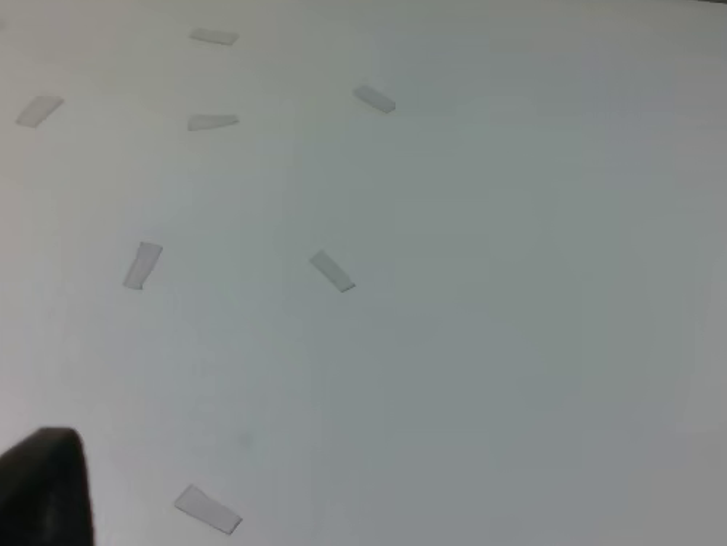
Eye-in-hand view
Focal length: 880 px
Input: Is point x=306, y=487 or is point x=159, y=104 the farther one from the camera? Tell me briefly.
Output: Point x=159, y=104 is more distant.
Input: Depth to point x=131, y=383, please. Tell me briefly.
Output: Looks like 0.418m.
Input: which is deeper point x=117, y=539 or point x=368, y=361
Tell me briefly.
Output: Looks like point x=368, y=361.
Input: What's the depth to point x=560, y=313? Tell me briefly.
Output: It's 0.439m away.
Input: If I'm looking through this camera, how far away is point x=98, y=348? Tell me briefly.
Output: Point x=98, y=348 sits about 0.433m away.
